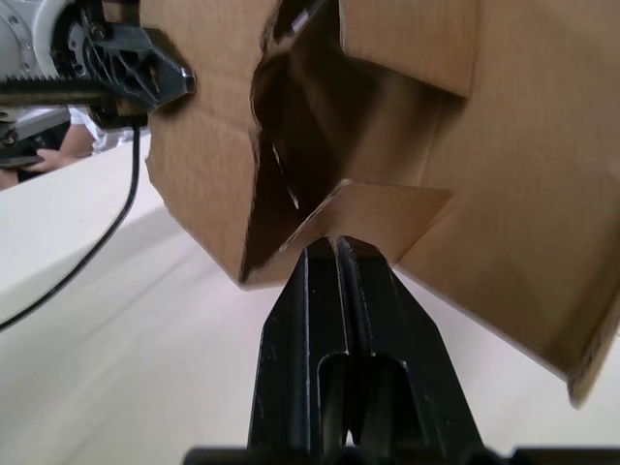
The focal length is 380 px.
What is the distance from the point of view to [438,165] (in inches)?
4.80

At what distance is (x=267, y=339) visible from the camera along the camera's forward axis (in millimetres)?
65

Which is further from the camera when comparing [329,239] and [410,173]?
[410,173]

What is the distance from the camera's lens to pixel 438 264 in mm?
121

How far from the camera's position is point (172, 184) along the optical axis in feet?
0.461

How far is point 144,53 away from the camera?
0.125 meters

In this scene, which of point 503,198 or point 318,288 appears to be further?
point 503,198

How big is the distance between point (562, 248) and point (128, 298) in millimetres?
347

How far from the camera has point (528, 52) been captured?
9.9cm

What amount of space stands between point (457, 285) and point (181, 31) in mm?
117

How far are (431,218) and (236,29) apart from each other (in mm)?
77

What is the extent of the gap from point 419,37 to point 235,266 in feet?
0.252

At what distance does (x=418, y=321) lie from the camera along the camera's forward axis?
67mm

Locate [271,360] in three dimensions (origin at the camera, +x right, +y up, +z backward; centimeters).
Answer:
(-0.6, -2.1, -6.2)

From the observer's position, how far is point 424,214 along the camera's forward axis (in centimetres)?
11.3

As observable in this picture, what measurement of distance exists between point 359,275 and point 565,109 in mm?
72

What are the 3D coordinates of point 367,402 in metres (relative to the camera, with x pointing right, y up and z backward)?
(0.010, -0.029, -0.064)

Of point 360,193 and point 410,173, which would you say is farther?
point 410,173

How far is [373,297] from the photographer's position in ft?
0.226

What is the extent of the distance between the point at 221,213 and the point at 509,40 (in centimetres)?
9.5

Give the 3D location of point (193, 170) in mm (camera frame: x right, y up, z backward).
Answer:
(-39, 20, -128)
